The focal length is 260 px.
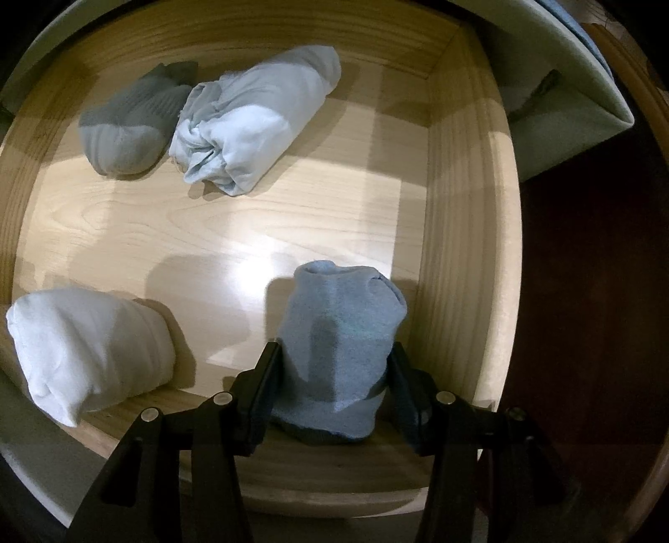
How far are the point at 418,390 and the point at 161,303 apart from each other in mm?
135

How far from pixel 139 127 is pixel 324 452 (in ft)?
0.649

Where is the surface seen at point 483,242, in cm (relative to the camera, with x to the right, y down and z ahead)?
(5.9, -1.6, 8.9)

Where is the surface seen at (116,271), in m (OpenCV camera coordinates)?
(-0.137, -0.006, 0.119)

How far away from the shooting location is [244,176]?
0.114m

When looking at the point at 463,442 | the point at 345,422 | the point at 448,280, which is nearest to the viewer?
the point at 463,442

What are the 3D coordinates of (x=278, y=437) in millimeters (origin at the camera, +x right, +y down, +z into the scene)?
(-24, 67, 94)

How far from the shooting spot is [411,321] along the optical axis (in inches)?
5.50

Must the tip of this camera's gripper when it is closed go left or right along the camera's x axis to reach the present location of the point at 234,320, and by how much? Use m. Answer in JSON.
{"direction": "left", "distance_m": 0.053}

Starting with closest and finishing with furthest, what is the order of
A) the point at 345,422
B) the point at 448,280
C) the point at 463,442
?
the point at 463,442 < the point at 345,422 < the point at 448,280

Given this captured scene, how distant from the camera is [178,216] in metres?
0.126

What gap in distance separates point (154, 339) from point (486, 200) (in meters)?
0.161

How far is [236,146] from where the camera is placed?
9.8 cm

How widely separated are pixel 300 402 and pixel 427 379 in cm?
4.7

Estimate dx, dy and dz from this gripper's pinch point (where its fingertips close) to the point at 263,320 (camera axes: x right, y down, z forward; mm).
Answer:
(-38, -16, -1)

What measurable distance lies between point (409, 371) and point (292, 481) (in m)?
0.059

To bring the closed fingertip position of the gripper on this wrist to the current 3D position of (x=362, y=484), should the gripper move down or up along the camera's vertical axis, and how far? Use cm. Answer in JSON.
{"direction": "down", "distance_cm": 3.9}

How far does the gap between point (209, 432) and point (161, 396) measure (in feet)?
0.284

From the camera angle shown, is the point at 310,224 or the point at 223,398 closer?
the point at 223,398

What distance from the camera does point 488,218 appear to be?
87mm

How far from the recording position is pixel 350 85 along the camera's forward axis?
0.146 m

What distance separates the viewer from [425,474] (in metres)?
0.078

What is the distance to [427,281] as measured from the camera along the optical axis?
132 millimetres

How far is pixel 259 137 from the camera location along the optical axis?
0.099 metres

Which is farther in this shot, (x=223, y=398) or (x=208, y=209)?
(x=208, y=209)

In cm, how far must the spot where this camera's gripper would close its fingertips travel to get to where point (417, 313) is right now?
4.9

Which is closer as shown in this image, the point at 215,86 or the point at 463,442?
the point at 463,442
